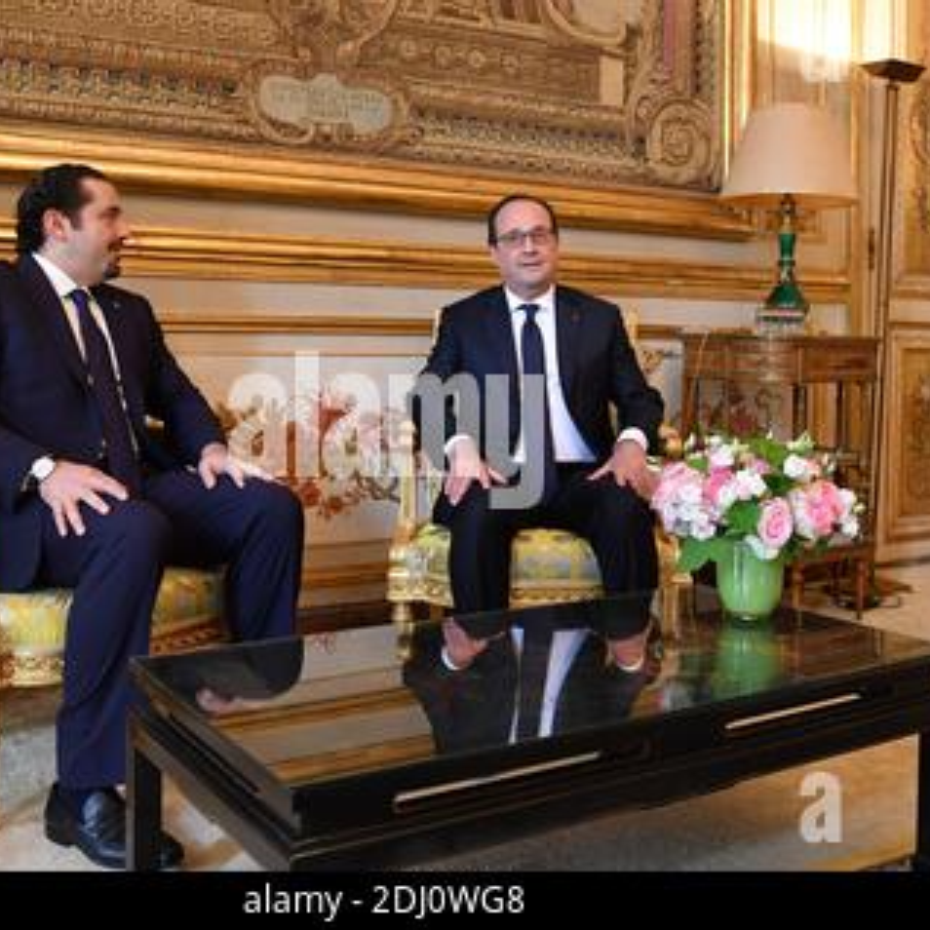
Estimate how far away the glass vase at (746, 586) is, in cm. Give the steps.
Endpoints: (744, 543), (744, 621)
Actual size ≈ 13.0 cm
Size in pixels = 621 - 543 = 78 px
Focal length ≈ 1210 px
Depth = focal length * actual size / size in pixels = 1210 * 13.0 / 78 = 201.7 cm
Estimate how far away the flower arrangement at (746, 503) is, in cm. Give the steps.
Endpoints: (660, 522), (858, 494)
Actual size ≈ 32.7 cm
Size in pixels = sqrt((858 - 660)^2 + (522 - 494)^2) = 200 px
Depth = focal length * actual size / size in pixels = 1210 * 32.7 / 200 = 197.8 cm
